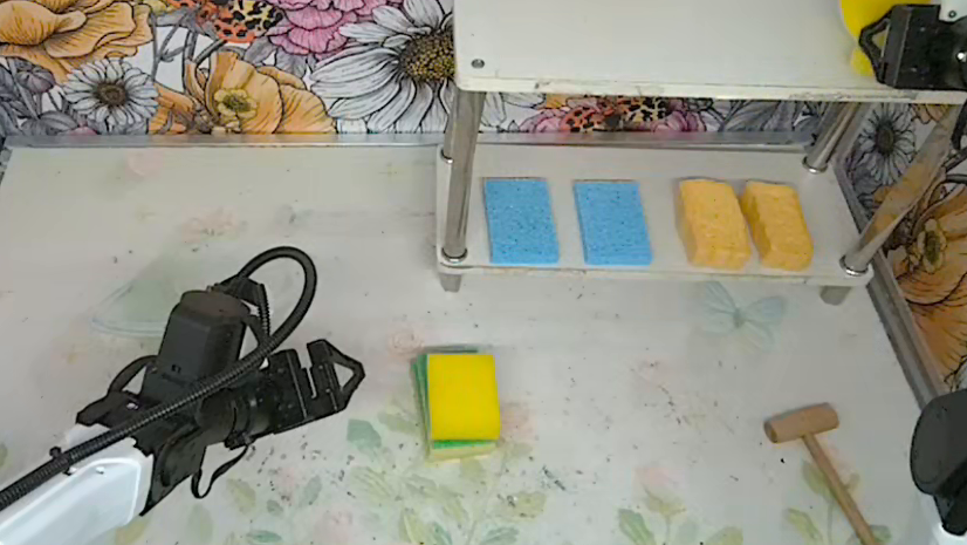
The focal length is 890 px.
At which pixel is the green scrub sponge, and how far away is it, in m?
(459, 390), 0.918 m
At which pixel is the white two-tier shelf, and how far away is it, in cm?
(623, 121), 128.6 cm
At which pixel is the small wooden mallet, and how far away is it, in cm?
(803, 421), 94.6 cm
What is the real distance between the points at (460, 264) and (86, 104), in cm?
59.1
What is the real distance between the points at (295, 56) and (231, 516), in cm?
59.1
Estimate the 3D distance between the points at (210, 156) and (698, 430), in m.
0.729
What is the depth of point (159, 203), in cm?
118.8
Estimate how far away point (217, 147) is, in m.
1.266
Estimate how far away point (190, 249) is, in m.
1.134
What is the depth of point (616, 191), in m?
1.084
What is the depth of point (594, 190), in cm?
109.4
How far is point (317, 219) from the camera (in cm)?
115.2
